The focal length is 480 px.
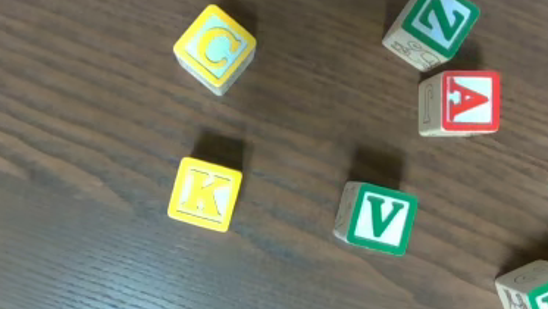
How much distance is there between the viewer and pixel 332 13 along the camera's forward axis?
0.870 ft

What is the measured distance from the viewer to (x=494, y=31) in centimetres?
27.3

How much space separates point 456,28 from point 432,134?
5.4cm

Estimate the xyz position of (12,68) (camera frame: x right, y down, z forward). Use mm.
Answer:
(-140, -46, 248)

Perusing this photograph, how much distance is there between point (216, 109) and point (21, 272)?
13.7 cm

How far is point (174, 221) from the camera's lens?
0.829ft

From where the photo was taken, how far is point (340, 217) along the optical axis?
0.250 m

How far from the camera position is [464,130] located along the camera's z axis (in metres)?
0.238

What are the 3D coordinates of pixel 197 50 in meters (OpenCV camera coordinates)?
(-0.037, -0.049, 0.228)

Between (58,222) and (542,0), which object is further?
(542,0)

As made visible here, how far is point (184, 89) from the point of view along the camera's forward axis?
25.6cm

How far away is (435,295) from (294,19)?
169 mm

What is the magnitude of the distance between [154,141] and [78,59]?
0.060 metres

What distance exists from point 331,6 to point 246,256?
143 millimetres

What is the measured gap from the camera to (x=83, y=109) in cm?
25.1

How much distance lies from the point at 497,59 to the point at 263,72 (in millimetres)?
129

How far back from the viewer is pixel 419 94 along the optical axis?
10.51 inches

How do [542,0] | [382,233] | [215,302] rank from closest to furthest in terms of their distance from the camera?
[382,233]
[215,302]
[542,0]

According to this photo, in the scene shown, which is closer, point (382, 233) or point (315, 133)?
point (382, 233)

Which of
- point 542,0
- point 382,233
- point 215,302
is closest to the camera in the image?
point 382,233

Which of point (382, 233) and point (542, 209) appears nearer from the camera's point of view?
point (382, 233)

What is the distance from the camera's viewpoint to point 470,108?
0.238 metres

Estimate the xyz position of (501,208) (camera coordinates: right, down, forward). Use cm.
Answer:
(12.5, 3.0, 26.9)
